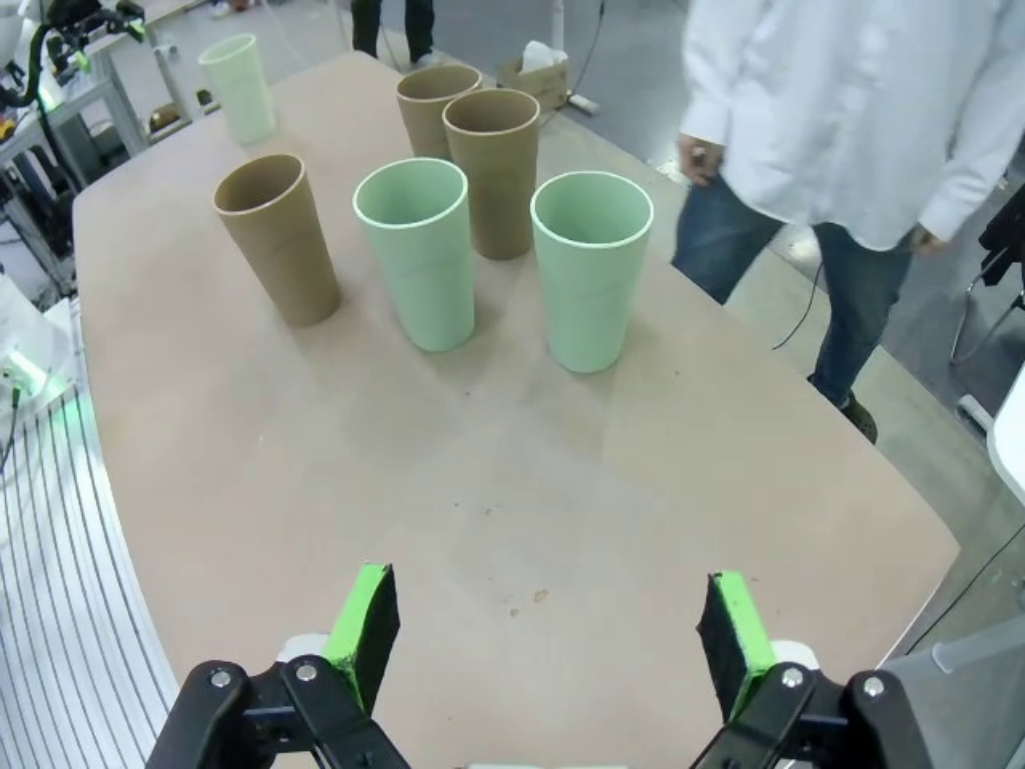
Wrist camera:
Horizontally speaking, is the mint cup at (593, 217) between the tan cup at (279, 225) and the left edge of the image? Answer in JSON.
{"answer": "no"}
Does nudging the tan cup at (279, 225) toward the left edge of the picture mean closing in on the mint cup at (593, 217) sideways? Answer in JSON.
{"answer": "no"}
